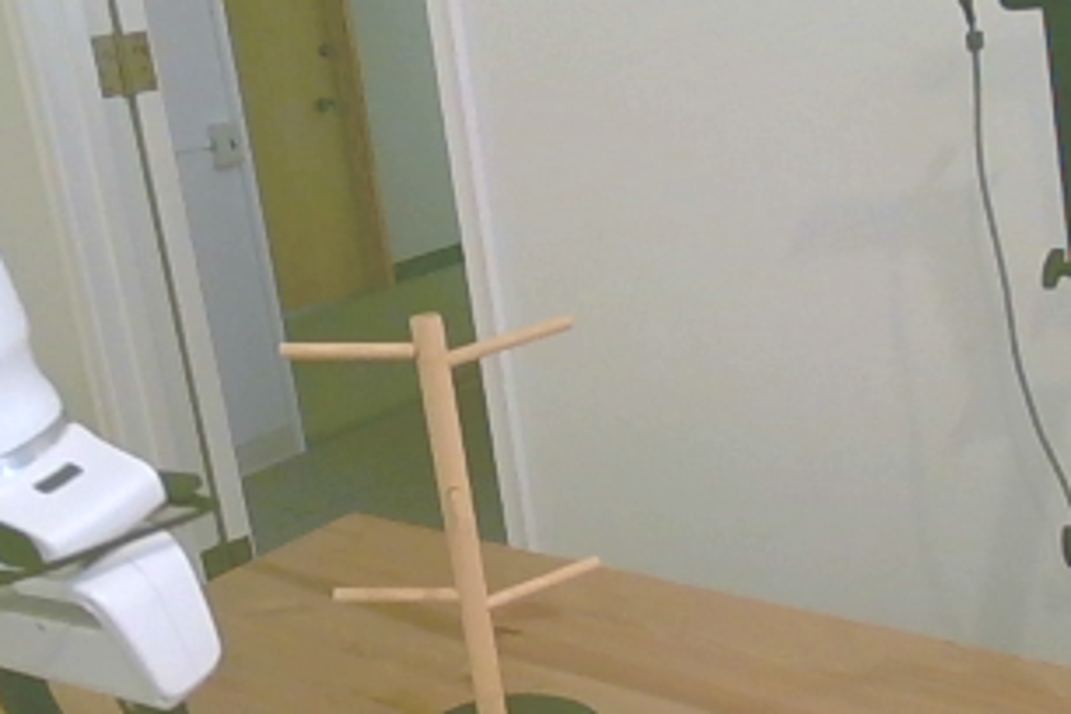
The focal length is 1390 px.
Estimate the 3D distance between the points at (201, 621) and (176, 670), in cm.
2.4
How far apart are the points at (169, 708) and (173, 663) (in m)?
0.061
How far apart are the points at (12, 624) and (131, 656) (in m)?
0.088
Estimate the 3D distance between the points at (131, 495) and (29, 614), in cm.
9.2
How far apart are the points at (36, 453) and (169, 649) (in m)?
0.106
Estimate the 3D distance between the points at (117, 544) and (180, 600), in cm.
3.7
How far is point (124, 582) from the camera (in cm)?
60.2
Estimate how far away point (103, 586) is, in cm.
59.6
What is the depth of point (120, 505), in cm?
60.8
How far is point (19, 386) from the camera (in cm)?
61.9
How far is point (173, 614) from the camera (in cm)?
61.7
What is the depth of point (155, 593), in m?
0.612
